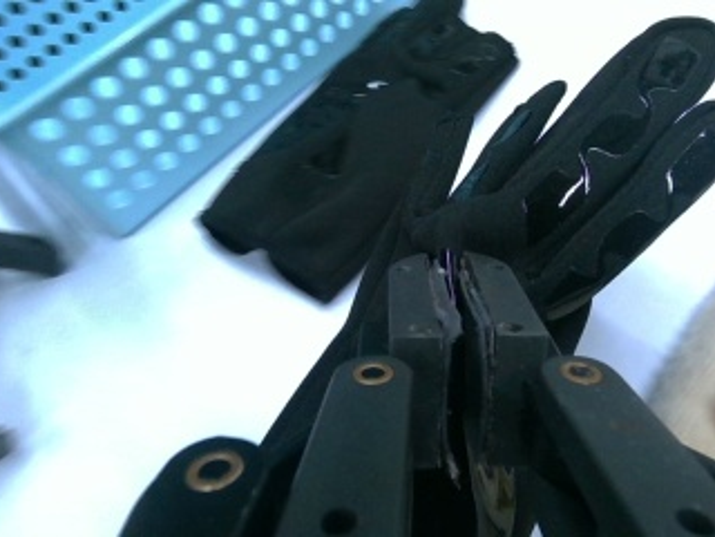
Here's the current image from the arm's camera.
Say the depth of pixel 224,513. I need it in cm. 5.1 centimeters
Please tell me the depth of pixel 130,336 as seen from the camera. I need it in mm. 235 millimeters
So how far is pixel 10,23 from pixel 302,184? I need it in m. 0.273 meters
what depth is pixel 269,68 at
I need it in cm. 27.5 centimeters
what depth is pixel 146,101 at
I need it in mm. 239 millimeters
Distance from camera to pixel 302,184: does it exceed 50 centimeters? nope
